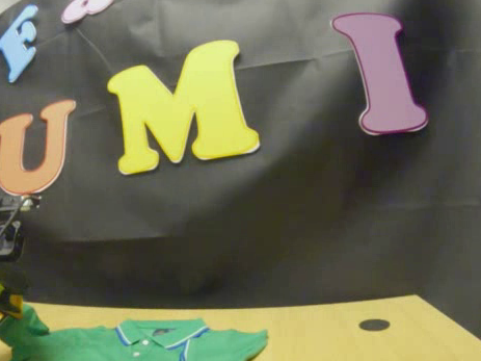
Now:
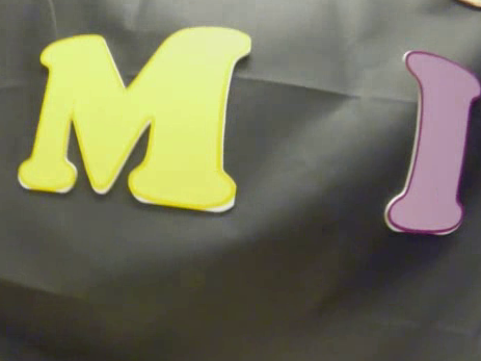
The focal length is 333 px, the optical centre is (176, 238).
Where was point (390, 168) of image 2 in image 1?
[352, 94]
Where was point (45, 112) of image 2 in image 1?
[125, 123]
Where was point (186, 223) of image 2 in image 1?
[235, 164]
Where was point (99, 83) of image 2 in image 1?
[154, 96]
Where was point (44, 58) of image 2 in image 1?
[110, 88]
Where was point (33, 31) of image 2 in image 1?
[92, 71]
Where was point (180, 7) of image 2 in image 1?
[186, 32]
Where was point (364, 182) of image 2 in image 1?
[337, 108]
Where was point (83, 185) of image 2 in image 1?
[164, 161]
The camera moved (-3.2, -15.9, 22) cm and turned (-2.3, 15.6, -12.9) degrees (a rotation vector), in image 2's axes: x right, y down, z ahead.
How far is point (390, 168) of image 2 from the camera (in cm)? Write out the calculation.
In image 1: (352, 94)
Lens distortion: too large to triangulate
Estimated depth ≈ 36.9 cm
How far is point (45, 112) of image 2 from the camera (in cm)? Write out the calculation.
In image 1: (125, 123)
Lens distortion: too large to triangulate
Estimated depth ≈ 47.6 cm
